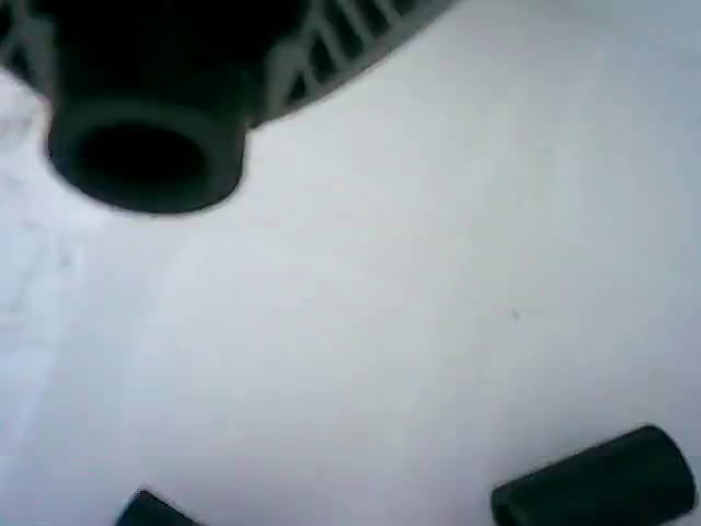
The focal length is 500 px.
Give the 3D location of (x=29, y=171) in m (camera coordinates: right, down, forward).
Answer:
(-0.142, -0.038, 0.226)

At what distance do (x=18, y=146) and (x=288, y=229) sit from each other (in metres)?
0.126

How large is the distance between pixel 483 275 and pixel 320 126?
10.1 cm

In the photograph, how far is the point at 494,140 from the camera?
0.226 m

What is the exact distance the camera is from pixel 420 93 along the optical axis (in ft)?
0.733

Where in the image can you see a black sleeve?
[597, 482]

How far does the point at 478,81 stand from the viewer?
0.223m

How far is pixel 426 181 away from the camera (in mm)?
228

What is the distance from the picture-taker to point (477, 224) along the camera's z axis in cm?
22.9

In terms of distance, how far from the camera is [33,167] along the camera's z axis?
0.226 metres

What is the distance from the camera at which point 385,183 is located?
0.227 m

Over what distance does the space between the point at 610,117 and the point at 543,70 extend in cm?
3.7

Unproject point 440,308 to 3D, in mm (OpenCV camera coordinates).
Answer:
(45, 25, 231)

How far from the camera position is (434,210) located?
22.9 centimetres

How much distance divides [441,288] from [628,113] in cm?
11.4
